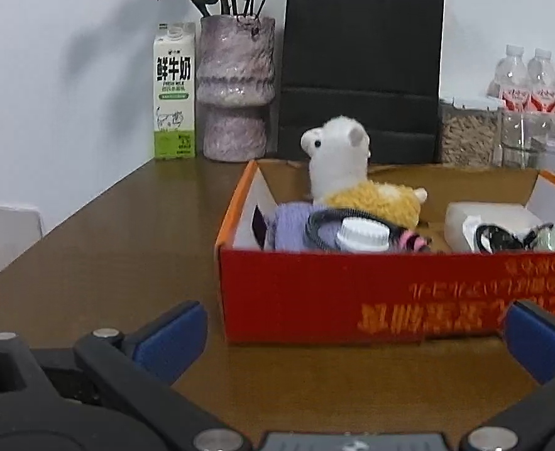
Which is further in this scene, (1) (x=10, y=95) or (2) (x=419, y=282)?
(1) (x=10, y=95)

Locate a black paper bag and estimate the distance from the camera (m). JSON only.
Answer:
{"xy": [363, 63], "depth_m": 0.702}

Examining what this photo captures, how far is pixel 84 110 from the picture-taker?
90.5 cm

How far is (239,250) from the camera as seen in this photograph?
281 mm

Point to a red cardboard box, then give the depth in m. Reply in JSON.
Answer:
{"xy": [423, 294], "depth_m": 0.285}

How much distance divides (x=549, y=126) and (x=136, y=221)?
0.701 metres

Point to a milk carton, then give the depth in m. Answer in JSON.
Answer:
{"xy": [173, 91], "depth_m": 0.768}

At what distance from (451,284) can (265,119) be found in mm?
566

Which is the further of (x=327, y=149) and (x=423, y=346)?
(x=327, y=149)

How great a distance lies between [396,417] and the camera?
0.243 metres

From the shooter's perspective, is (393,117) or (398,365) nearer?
(398,365)

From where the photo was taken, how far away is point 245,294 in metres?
0.292

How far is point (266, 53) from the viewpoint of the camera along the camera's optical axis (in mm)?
729

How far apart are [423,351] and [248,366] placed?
117 millimetres

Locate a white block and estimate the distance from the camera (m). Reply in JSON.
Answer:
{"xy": [493, 216], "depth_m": 0.415}

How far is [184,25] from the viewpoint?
0.759m

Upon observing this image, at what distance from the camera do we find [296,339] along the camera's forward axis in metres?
0.306

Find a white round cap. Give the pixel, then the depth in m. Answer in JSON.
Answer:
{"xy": [361, 234], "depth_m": 0.349}

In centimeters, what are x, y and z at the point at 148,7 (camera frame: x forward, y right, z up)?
(81.6, -26.3, 41.0)

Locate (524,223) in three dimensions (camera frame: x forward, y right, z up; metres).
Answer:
(0.405, 0.234, -0.001)

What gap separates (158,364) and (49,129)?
38.16 inches

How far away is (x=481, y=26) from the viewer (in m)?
0.746
